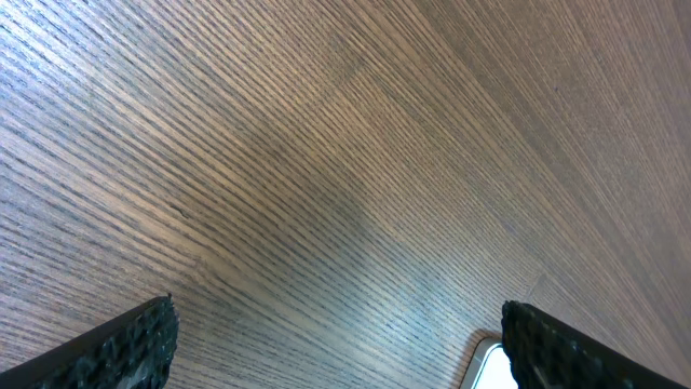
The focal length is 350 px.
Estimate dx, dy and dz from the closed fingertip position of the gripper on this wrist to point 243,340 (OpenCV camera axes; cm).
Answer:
(-3.8, 2.1, 3.6)

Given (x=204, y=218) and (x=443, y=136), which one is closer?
(x=204, y=218)

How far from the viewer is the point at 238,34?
0.375ft

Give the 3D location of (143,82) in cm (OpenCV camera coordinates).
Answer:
(-6.1, -3.4, 10.5)

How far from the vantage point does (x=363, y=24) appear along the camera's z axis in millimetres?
133

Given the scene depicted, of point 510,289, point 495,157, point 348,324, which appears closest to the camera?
point 348,324

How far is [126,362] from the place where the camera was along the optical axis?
76 millimetres

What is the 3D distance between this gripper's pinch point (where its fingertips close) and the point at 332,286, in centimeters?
5.0

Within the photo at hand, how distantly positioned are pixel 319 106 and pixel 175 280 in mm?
79

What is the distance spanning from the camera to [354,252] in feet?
0.482

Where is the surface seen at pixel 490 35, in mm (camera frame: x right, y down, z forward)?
(67, -74, 161)

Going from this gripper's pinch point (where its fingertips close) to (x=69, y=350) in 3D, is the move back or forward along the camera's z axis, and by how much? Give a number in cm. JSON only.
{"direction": "back", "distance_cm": 3.2}

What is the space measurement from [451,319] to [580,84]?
148 millimetres

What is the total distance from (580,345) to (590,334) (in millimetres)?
220

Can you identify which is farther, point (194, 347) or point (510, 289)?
point (510, 289)

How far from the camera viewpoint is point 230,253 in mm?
125

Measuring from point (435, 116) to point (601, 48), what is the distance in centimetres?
12.5

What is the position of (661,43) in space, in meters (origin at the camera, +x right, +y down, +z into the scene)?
(0.202, -0.098, 0.223)

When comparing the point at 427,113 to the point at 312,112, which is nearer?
the point at 312,112

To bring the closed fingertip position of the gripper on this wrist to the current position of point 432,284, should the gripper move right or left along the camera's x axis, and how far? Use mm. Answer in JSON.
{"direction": "right", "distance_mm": 42}

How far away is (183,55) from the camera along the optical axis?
0.109m

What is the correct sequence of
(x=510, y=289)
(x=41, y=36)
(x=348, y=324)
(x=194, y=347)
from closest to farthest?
(x=41, y=36)
(x=194, y=347)
(x=348, y=324)
(x=510, y=289)

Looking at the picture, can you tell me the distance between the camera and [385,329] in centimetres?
16.0

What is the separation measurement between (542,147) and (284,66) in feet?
0.476

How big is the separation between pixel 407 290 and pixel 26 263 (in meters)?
0.138

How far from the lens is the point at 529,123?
181mm

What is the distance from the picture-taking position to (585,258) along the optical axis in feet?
0.734
